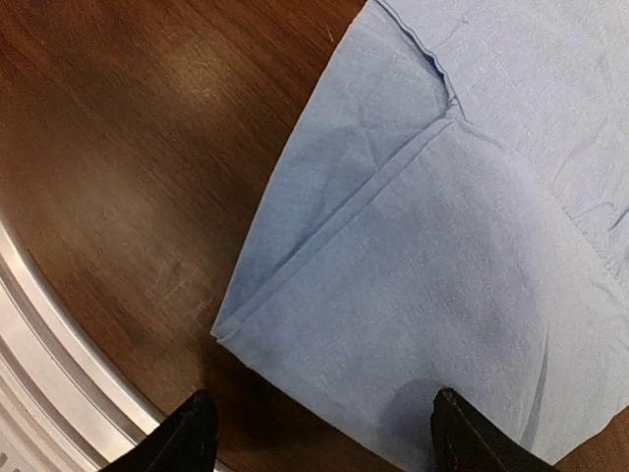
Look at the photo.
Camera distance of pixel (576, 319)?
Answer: 110mm
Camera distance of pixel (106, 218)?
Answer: 102mm
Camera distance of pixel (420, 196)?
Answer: 108mm
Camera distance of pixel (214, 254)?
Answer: 107mm
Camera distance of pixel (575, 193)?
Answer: 108mm
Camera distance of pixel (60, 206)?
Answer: 100mm
